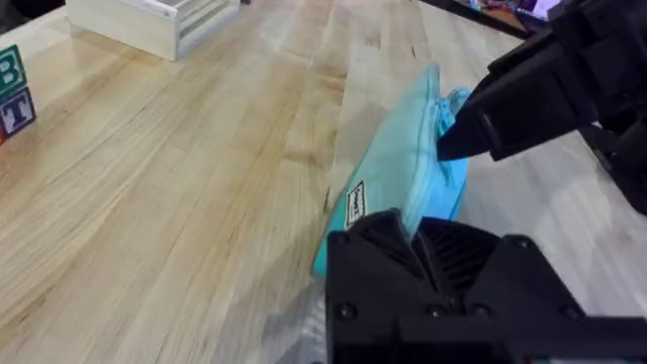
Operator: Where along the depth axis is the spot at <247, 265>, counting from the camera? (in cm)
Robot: Maybe 24.1 centimetres.
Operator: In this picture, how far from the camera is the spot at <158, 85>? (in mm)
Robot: Close to 347 millimetres.
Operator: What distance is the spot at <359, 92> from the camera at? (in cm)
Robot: About 44.6 centimetres from the camera.
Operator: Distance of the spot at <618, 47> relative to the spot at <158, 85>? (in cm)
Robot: I get 34.3 centimetres.
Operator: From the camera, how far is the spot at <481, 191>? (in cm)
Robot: The depth is 38.1 centimetres.
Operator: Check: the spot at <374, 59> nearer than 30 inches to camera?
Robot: yes
